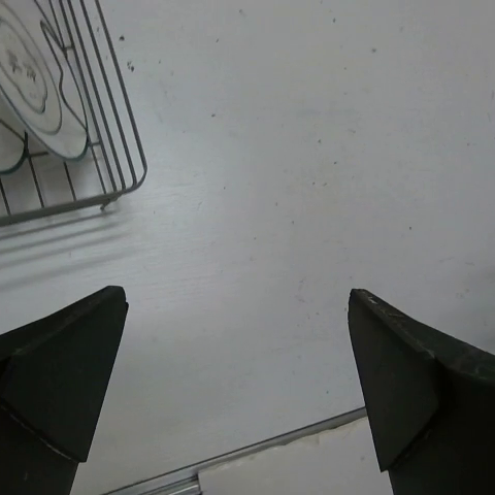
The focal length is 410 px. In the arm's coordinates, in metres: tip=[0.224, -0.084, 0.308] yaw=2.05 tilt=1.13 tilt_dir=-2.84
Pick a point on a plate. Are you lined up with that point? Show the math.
Plate: pixel (22, 54)
Where the gripper would land if it went straight down: (143, 322)
Gap right in the image ≈ -0.126 m
Gap up in the image ≈ 0.223 m
Image right, in the arm's axes = (cos(yaw), sin(yaw)) = (cos(2.05), sin(2.05)) = (-0.461, 0.887)
Image up, in the arm's axes = (-sin(yaw), cos(yaw)) = (-0.887, -0.461)
Move = gap right × image right + gap up × image up = -0.126 × (-0.461, 0.887) + 0.223 × (-0.887, -0.461) = (-0.140, -0.215) m
Goal = tip + move = (0.224, -0.084) + (-0.140, -0.215) = (0.084, -0.299) m
Length of the move = √((-0.140)² + (-0.215)²) = 0.257 m
Lined up (within 0.02 m)? 0.257 ≥ 0.02, so no
